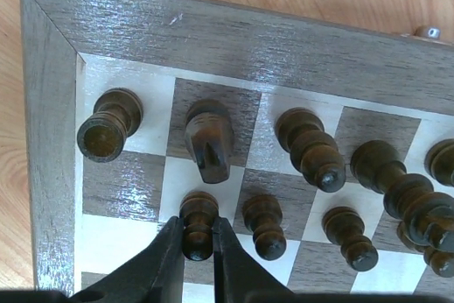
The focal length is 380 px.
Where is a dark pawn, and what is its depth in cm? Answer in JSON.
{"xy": [343, 226], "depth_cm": 14.7}
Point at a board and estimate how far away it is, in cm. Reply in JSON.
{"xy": [103, 204], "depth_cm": 15.0}
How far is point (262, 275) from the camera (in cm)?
8.7
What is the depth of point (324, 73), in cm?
13.1
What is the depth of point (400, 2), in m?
0.14
